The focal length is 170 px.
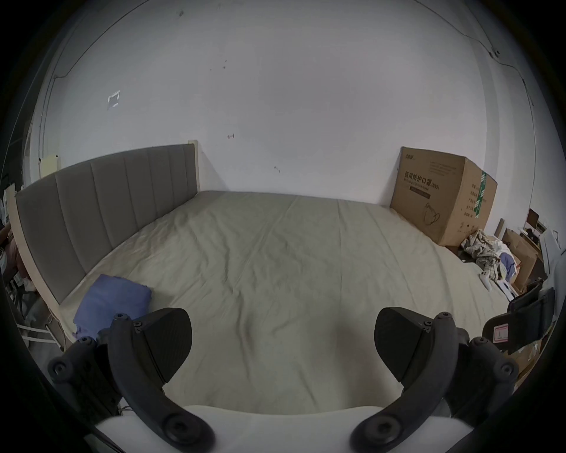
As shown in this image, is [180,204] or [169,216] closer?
[169,216]

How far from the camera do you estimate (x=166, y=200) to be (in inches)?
29.43

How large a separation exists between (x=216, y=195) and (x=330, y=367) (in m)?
1.075

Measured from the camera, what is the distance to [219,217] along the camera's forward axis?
0.721 m

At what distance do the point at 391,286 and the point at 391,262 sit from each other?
0.424 feet

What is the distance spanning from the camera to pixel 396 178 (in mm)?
1075

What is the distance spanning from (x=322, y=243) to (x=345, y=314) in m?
0.294

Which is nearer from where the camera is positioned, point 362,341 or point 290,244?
point 362,341

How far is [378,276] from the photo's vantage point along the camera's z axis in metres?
0.434

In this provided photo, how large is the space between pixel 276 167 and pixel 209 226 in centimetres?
65.0

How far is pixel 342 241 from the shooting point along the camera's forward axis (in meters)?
0.606

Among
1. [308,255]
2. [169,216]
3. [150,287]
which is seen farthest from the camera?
[169,216]

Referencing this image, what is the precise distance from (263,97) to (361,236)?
3.325ft

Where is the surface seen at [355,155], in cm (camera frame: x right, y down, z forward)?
(49.5, -49.6, 102.2)

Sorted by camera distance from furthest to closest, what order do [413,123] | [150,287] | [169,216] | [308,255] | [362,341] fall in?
[413,123], [169,216], [308,255], [150,287], [362,341]

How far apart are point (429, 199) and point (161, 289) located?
1.266m

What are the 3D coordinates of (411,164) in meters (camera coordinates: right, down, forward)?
(0.883, -0.430, 0.882)

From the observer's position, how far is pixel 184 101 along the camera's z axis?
848 millimetres

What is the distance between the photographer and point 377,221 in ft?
2.677

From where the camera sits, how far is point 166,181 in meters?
0.726

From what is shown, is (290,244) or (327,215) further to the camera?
(327,215)

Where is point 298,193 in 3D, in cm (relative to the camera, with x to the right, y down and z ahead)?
(10.9, -23.8, 116.0)

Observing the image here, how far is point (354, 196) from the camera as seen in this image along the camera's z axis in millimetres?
1154
